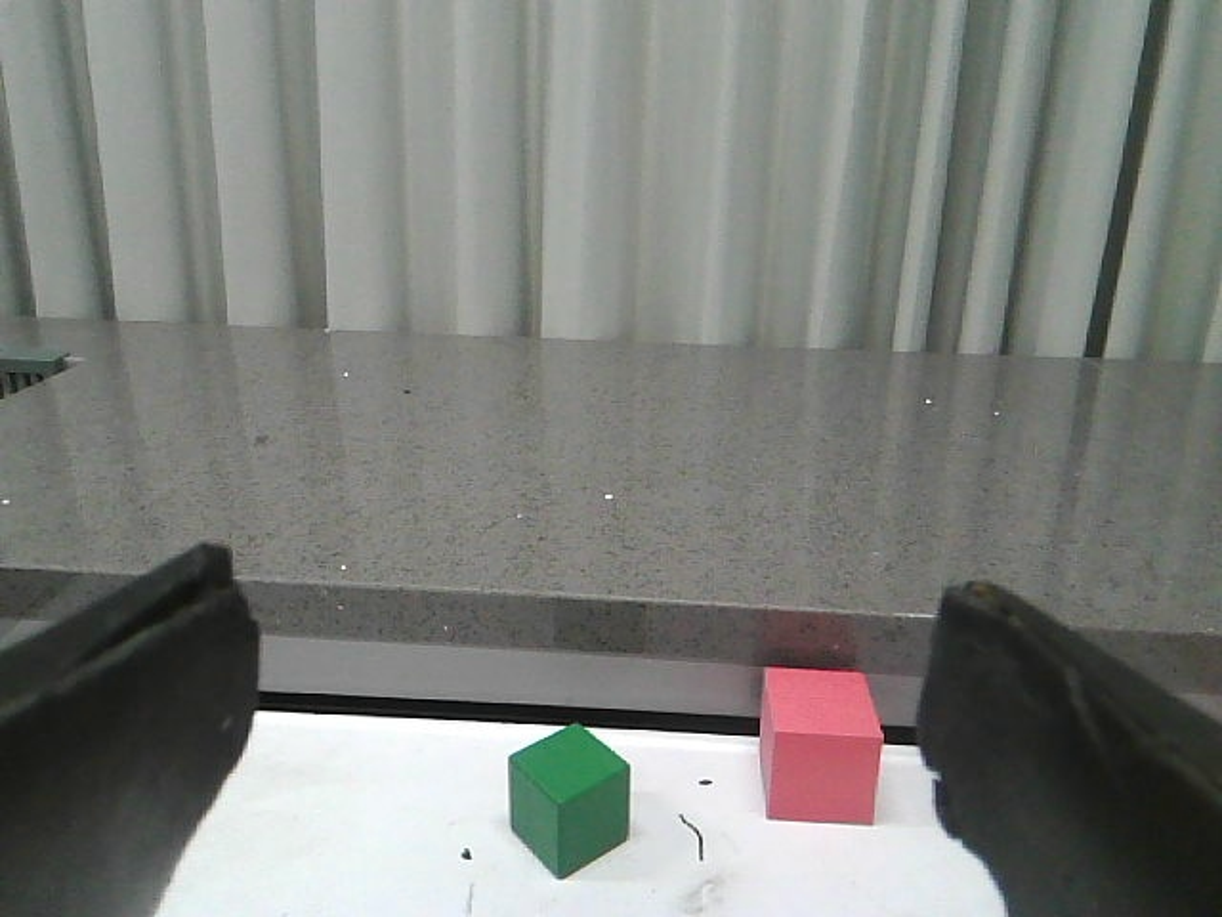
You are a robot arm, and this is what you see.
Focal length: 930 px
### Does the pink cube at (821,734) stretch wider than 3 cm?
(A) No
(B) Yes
(B)

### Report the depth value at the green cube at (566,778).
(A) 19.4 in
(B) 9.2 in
(A)

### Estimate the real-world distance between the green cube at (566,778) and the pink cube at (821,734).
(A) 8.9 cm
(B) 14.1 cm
(B)

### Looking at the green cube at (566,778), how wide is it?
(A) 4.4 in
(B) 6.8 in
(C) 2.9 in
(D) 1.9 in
(C)

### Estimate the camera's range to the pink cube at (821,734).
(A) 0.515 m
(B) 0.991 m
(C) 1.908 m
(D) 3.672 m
(A)

